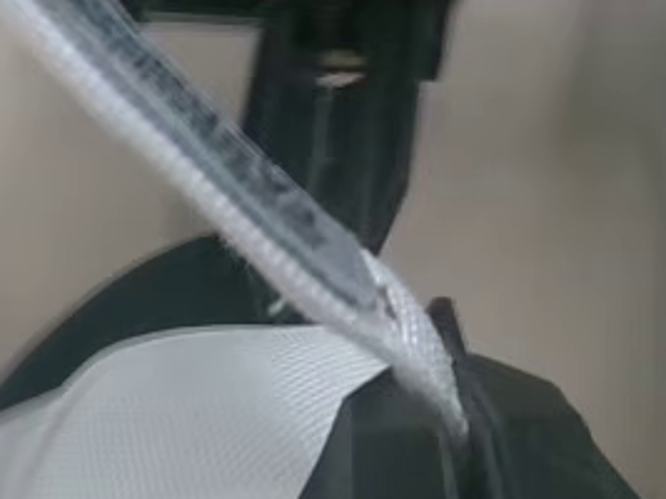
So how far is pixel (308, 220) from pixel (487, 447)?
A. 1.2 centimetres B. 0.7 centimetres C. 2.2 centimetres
C

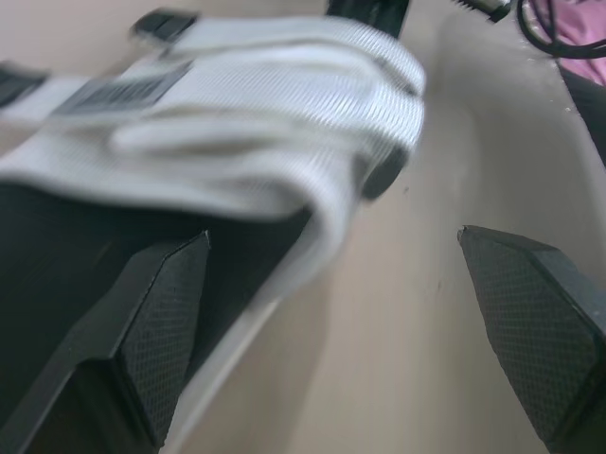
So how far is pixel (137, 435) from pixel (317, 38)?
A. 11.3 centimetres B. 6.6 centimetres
A

